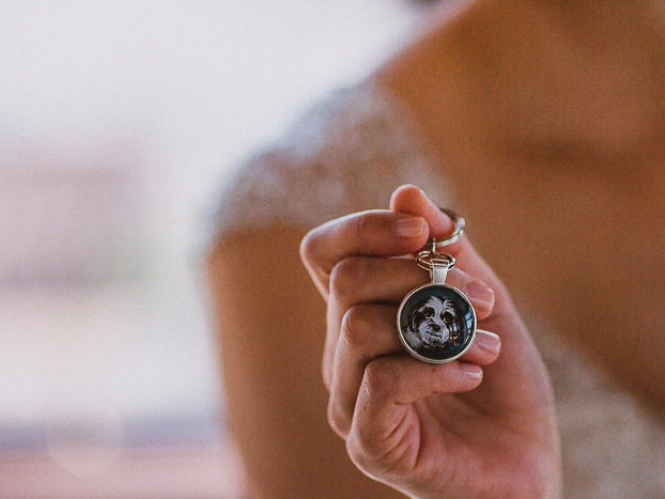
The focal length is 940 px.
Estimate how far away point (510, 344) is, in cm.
37.1
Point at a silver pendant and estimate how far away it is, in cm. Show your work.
Location: (437, 309)
Opposite edges: (433, 362), (444, 209)
Size in the image = √((444 − 433)² + (362 − 209)²) = 153 px
Real size ≈ 5.3 cm
Depth = focal length × real size / size in the image = 940 × 5.3 / 153 = 32.6 cm
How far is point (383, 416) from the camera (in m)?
0.33
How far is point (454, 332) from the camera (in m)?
0.33
